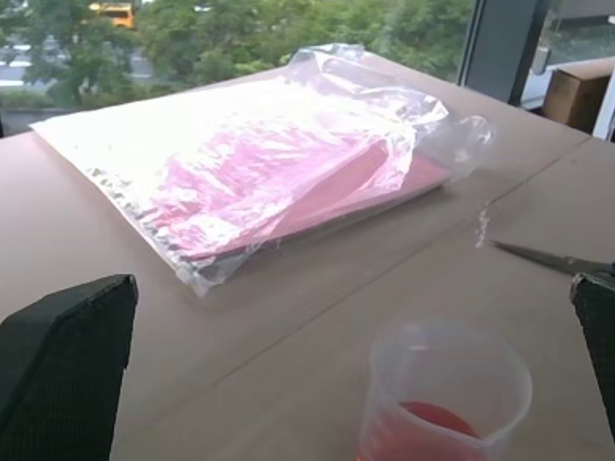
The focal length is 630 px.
From where the camera stands, is the spot at (224, 385) or the spot at (384, 238) closer? Use a full sentence.
=> In the depth comparison of the spot at (224, 385) and the spot at (384, 238), the closer one is the spot at (224, 385).
How much distance separates the camera from the spot at (328, 195)? Use a full sentence.
=> Looking through the camera, the spot at (328, 195) is about 53.9 cm away.
Estimate depth: the spot at (404, 266). Use a full sentence.
=> The distance between the camera and the spot at (404, 266) comes out to 48.6 cm.
From the camera, how far is the spot at (352, 273)? Use a full sentence.
=> Looking through the camera, the spot at (352, 273) is about 47.0 cm away.
Depth of the spot at (481, 282) from the viewer? Use a full sentence.
=> Measured from the camera, the spot at (481, 282) is 48.4 cm away.
Compute the depth of the spot at (484, 273) in camera coordinates. Use a full sentence.
=> The range from the camera to the spot at (484, 273) is 49.5 cm.
What is the distance between the spot at (484, 273) and the spot at (352, 273), measured point to point? Use a full sentence.
=> From the spot at (484, 273) to the spot at (352, 273) it is 10.8 cm.
